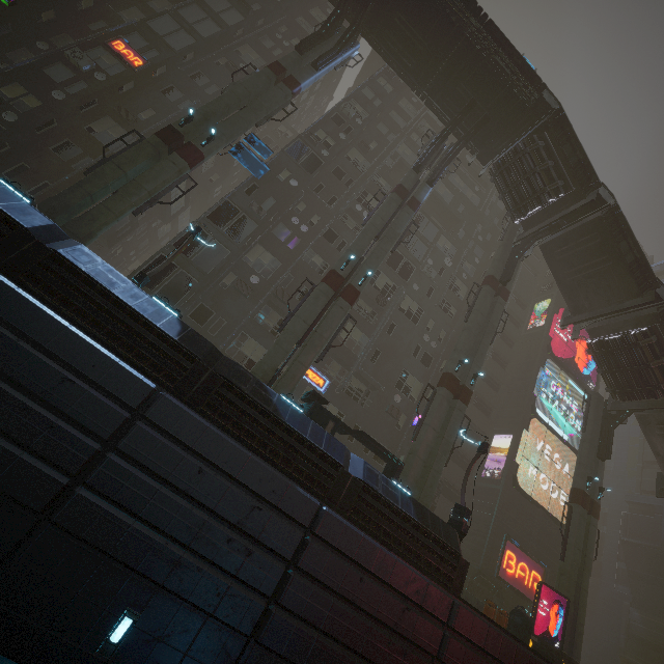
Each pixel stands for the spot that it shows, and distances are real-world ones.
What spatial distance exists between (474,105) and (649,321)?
18.4m

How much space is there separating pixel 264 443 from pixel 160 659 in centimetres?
542

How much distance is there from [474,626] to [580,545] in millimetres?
14412

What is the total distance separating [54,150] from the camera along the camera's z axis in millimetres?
20359

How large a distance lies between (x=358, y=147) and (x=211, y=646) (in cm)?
3490

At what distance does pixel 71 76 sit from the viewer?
20500 mm

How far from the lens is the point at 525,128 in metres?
23.2

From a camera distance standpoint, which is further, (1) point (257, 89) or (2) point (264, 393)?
(1) point (257, 89)

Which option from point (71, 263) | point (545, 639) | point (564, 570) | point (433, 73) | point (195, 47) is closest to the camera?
point (71, 263)

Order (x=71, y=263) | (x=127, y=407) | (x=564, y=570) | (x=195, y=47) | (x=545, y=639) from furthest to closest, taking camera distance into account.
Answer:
(x=195, y=47) > (x=564, y=570) > (x=545, y=639) > (x=71, y=263) > (x=127, y=407)

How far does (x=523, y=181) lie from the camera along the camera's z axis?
72.7 ft

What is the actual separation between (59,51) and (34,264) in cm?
2090

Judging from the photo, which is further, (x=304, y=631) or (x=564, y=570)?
(x=564, y=570)

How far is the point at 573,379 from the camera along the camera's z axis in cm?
3500

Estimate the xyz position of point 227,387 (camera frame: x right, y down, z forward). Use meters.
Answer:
(-3.33, 1.78, 10.62)

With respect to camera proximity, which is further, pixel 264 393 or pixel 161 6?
pixel 161 6

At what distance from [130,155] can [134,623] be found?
17101mm

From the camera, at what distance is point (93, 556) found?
791 centimetres

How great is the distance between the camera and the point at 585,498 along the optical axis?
22.0 metres

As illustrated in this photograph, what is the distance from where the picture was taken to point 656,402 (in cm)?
2255

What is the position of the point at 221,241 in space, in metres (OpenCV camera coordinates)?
(-7.14, -5.87, 21.45)

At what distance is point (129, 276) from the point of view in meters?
18.5

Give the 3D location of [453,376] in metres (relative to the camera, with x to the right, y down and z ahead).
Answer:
(7.29, 2.64, 19.84)
